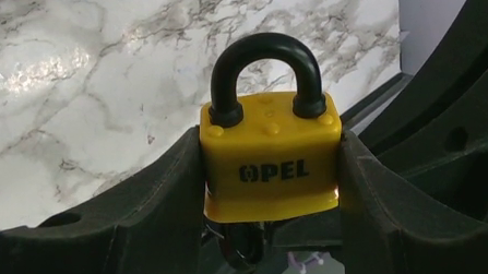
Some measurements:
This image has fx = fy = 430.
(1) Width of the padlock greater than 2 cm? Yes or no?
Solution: Yes.
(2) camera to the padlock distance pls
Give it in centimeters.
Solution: 12.7 cm.
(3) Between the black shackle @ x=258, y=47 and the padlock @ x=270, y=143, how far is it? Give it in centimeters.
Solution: 2.9 cm.
